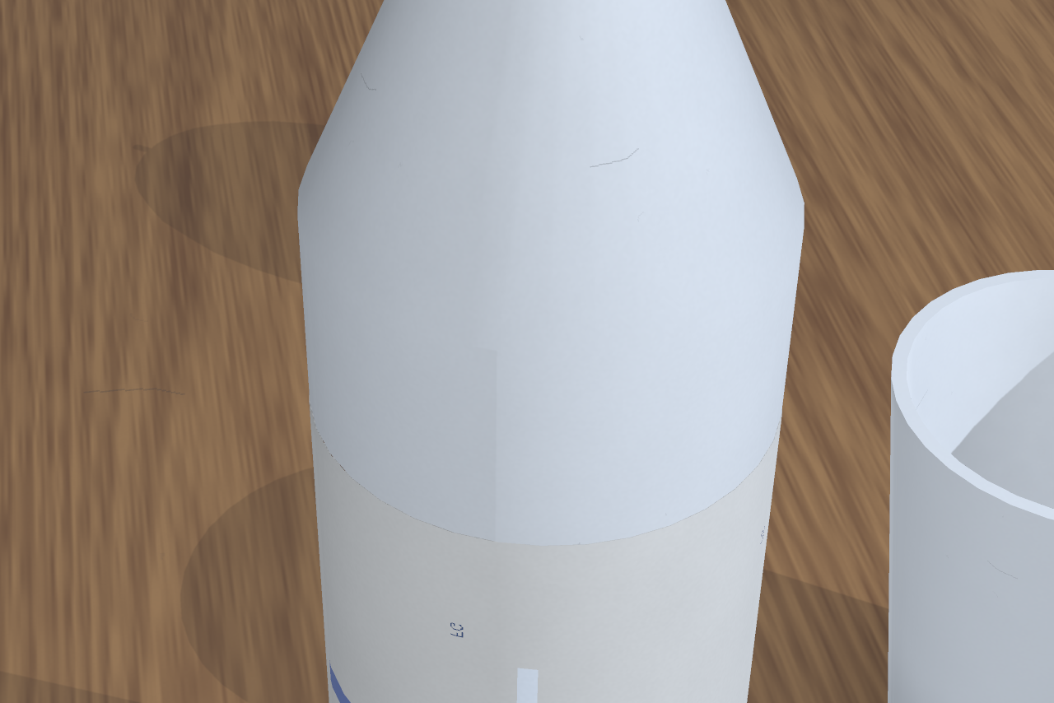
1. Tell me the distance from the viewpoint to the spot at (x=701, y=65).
0.279 m
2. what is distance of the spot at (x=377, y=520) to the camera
0.313 m
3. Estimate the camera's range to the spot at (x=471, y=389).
0.286 m
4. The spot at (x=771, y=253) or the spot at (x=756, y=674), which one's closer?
The spot at (x=771, y=253)
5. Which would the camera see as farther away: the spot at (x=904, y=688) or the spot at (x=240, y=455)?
The spot at (x=240, y=455)
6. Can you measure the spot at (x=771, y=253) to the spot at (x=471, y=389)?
0.047 m
